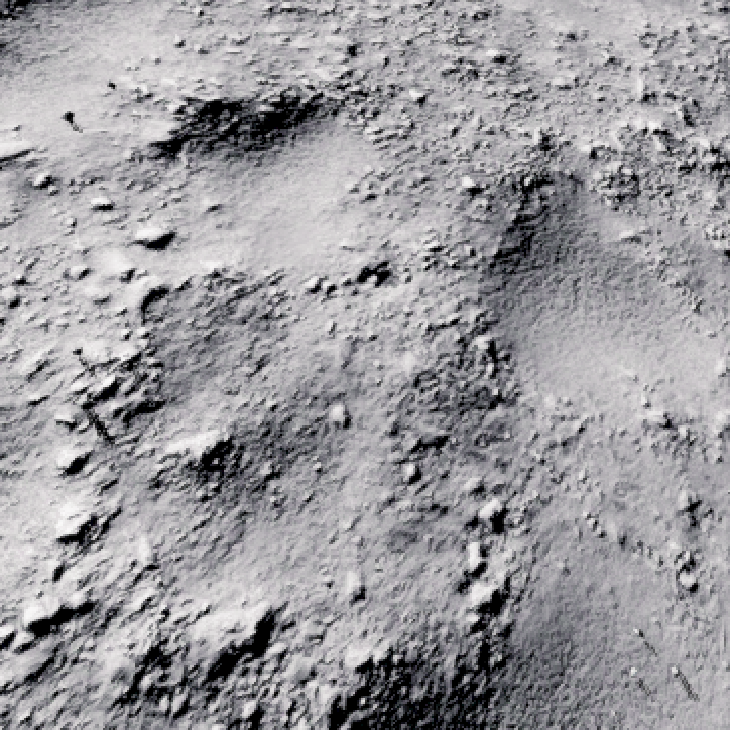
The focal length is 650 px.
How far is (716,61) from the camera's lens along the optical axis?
359 centimetres

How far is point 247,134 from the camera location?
227 centimetres

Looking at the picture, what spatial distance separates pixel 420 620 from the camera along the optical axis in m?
1.67

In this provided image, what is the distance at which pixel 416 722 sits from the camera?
5.17 feet

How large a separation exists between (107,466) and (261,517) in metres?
0.39

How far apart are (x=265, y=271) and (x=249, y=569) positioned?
862 mm

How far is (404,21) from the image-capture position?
9.45 ft

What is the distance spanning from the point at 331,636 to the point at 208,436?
1.84 ft

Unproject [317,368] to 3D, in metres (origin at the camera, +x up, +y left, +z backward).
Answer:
(0.00, 0.13, -1.92)

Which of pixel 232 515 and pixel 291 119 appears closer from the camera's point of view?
pixel 232 515

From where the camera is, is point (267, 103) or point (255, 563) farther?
point (267, 103)

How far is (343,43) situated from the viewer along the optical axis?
2.68 m

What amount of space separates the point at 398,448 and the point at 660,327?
1.19 m

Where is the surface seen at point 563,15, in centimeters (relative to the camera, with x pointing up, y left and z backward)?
(199, -113, -334)

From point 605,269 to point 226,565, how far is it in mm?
1713

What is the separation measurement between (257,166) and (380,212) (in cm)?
46

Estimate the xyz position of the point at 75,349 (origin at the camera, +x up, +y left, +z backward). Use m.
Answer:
(0.05, 0.75, -1.73)

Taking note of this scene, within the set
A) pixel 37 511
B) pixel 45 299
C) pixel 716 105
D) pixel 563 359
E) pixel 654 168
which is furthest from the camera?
pixel 716 105

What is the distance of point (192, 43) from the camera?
95.5 inches

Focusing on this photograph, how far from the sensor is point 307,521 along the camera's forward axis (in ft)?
5.63

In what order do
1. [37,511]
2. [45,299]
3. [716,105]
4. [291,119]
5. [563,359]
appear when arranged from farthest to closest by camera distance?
[716,105] > [291,119] > [563,359] > [45,299] > [37,511]

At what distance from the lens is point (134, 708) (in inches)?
57.1

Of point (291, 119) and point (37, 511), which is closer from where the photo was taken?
point (37, 511)
